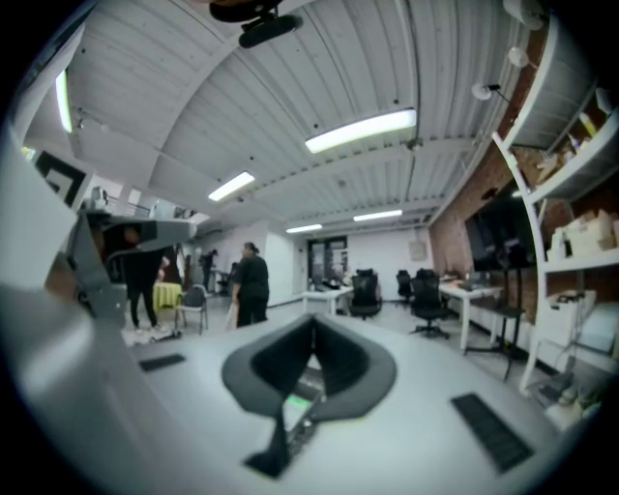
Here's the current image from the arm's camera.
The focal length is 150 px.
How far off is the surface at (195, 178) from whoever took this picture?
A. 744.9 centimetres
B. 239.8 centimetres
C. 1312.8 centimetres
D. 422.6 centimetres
B
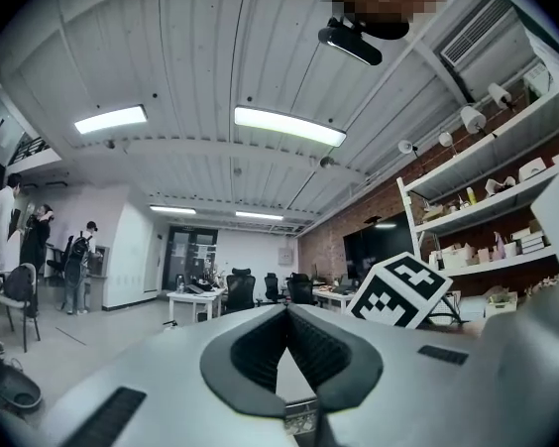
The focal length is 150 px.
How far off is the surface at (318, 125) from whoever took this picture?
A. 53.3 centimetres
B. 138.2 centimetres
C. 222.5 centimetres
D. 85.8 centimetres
B
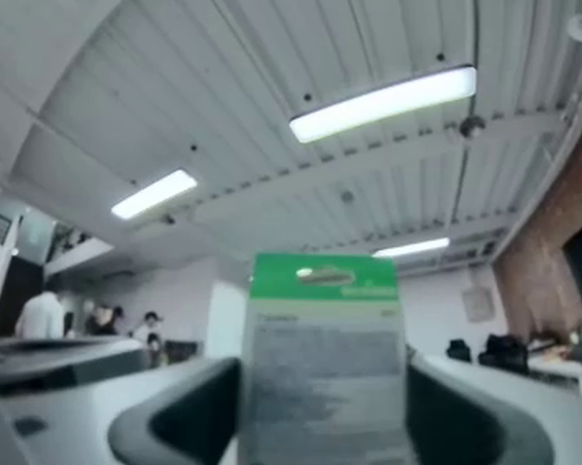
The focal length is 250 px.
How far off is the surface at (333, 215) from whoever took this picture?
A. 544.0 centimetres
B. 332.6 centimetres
B
